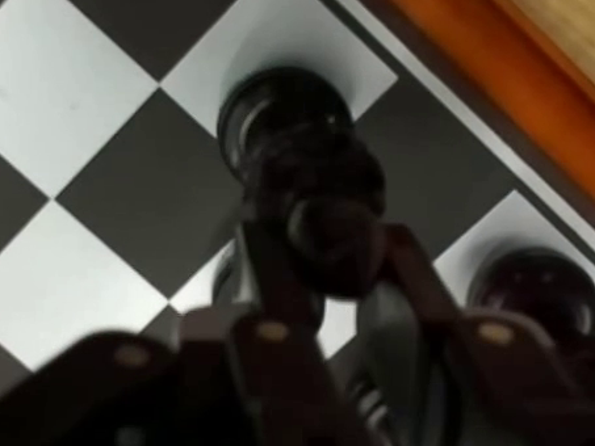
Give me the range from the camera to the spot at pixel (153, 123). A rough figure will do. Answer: The range from the camera to the spot at pixel (153, 123) is 0.23m.
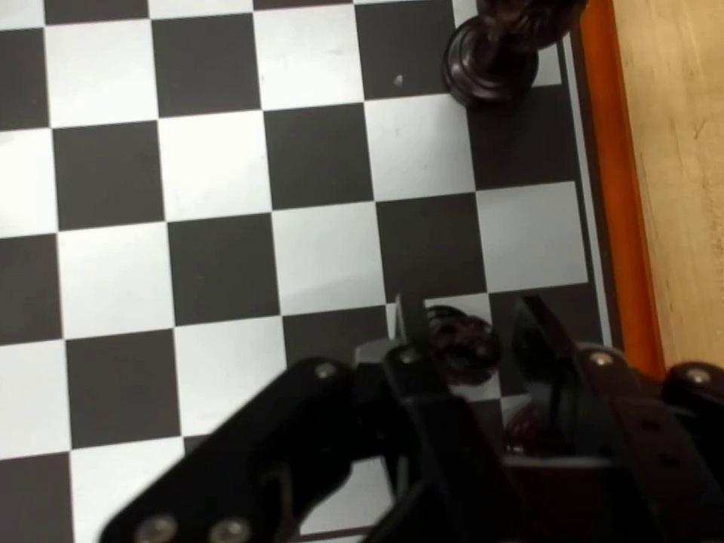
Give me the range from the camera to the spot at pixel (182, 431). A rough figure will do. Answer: The range from the camera to the spot at pixel (182, 431) is 0.21m.
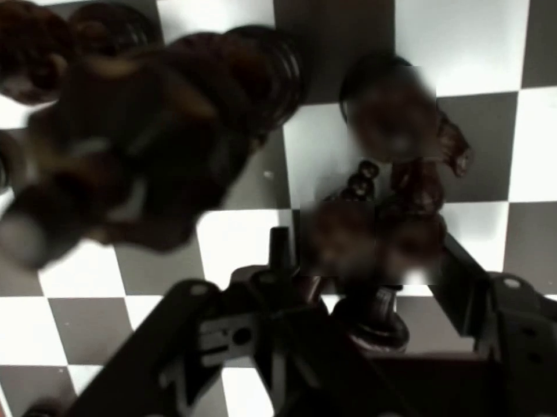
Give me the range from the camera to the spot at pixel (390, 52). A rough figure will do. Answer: The range from the camera to the spot at pixel (390, 52) is 0.14m.
